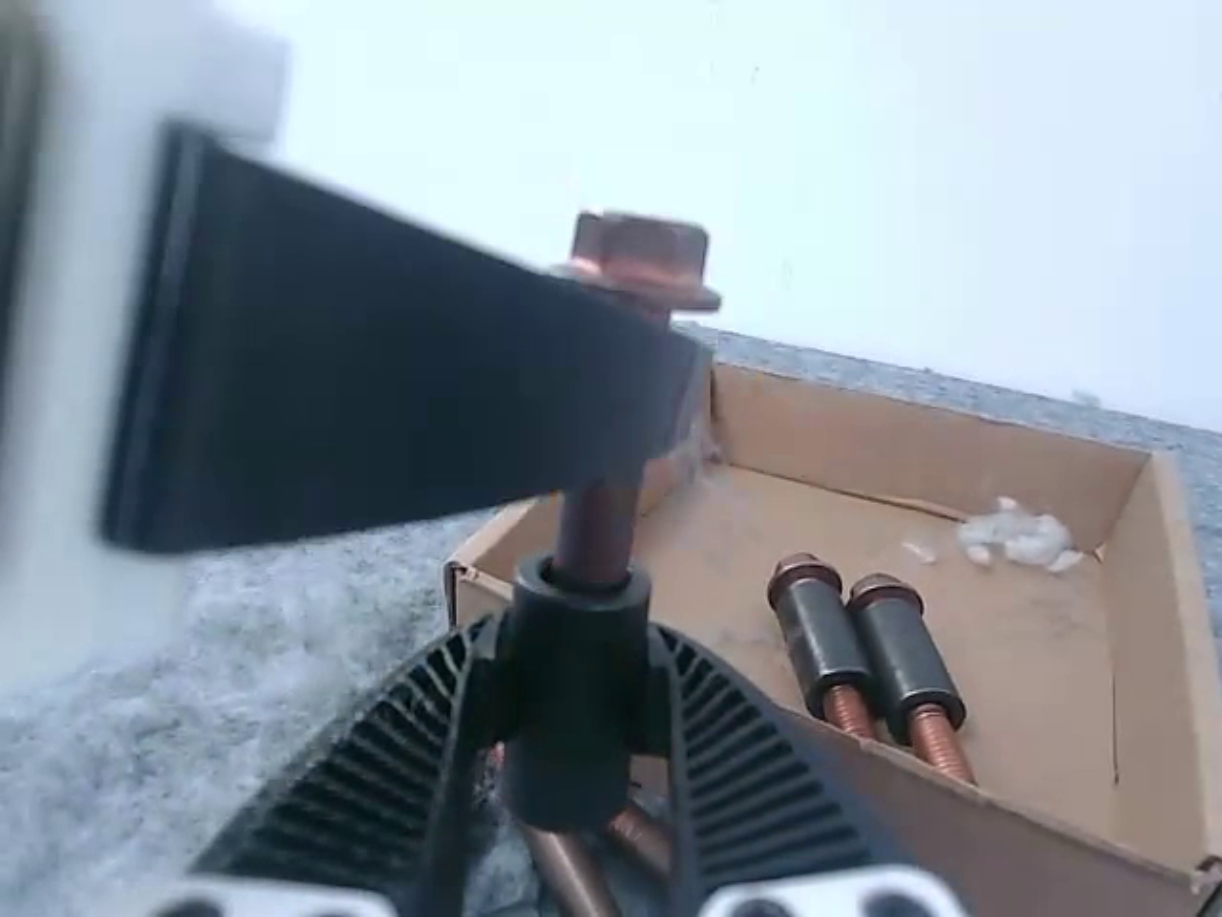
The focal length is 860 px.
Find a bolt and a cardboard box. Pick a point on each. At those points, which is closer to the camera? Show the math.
Bolt: at (923, 705), depth ≈ 19.1 cm
Cardboard box: at (1083, 667), depth ≈ 22.3 cm
Depths: 19.1 < 22.3
Closer to the camera: bolt
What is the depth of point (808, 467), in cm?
29.2
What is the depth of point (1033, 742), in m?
0.201
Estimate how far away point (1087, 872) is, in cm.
14.3
